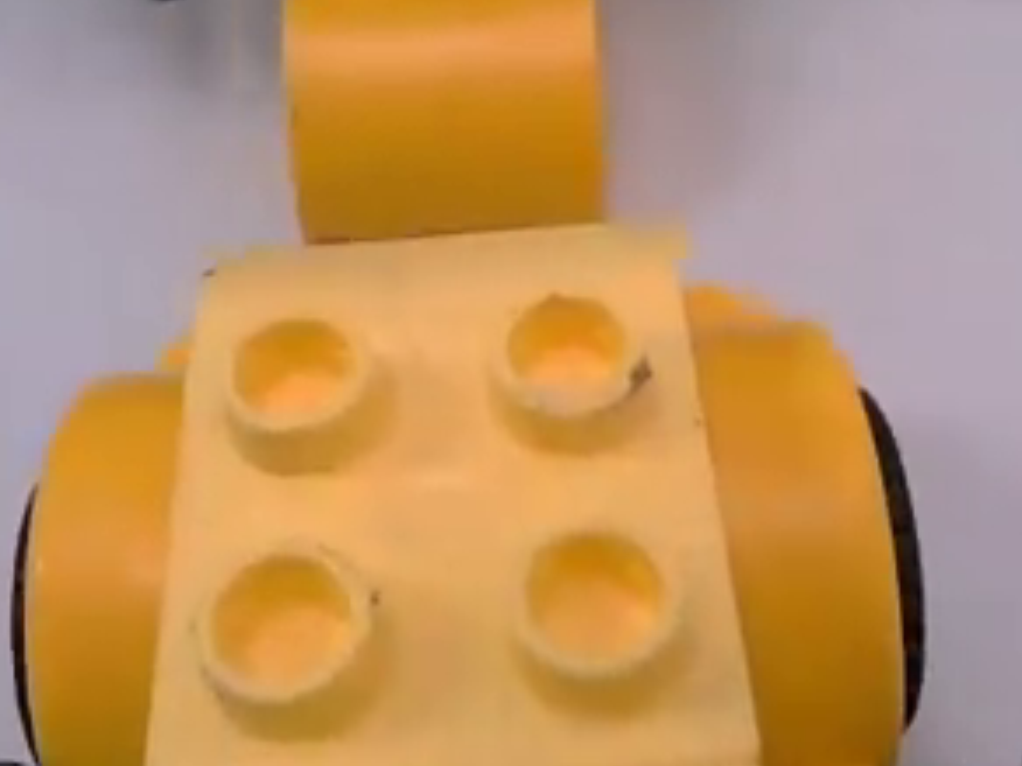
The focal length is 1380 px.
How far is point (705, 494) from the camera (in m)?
0.08
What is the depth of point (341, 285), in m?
0.09
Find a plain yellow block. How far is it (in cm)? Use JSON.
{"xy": [442, 89], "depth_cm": 13.4}
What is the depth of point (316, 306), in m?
0.09
